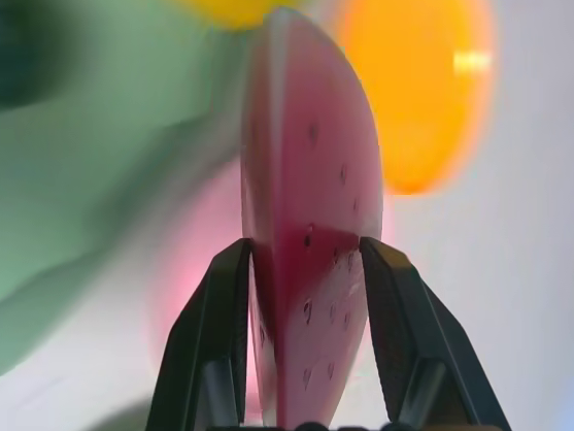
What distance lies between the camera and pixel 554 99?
0.490 metres

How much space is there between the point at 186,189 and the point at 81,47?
0.298 ft

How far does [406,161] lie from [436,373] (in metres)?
0.285

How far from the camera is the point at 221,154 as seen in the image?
0.836 feet

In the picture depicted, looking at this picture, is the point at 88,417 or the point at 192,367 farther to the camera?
the point at 88,417

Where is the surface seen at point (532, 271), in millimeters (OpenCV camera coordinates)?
(312, 72, 521)

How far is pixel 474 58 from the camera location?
36.3cm

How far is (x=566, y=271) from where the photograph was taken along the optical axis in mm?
585

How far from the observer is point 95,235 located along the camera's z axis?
0.218m

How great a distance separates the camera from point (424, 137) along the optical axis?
1.173 ft

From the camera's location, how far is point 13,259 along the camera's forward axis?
196 mm

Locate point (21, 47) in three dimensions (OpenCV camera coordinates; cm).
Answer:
(-12.4, -7.8, 18.6)

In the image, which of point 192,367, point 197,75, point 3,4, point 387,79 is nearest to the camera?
point 192,367

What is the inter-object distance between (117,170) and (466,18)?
309mm

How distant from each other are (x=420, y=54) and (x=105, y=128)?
0.847 ft

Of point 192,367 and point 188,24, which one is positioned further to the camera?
point 188,24

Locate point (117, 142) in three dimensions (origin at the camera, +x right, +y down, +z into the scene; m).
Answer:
(-0.092, -0.039, 0.218)

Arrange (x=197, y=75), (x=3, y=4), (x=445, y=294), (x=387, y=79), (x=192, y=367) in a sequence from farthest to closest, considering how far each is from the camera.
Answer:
1. (x=445, y=294)
2. (x=387, y=79)
3. (x=197, y=75)
4. (x=3, y=4)
5. (x=192, y=367)

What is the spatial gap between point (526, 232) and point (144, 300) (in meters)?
0.454

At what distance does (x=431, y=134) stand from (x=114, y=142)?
0.265m

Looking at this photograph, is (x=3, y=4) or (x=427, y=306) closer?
(x=427, y=306)

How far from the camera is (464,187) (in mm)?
407

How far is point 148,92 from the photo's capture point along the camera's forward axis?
0.223 m
